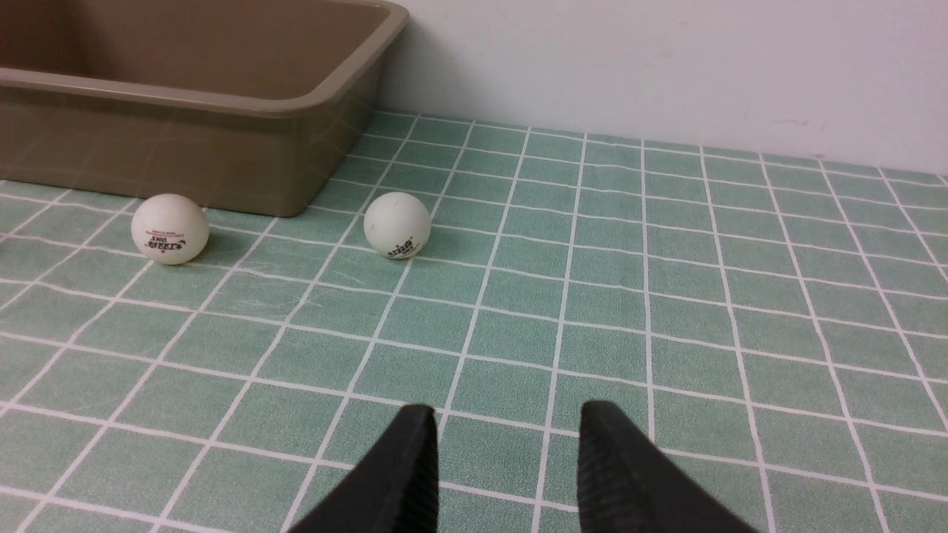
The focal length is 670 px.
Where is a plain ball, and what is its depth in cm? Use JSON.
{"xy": [396, 226], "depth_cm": 39.2}
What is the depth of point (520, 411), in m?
0.320
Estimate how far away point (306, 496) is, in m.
0.276
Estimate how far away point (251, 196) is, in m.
0.427
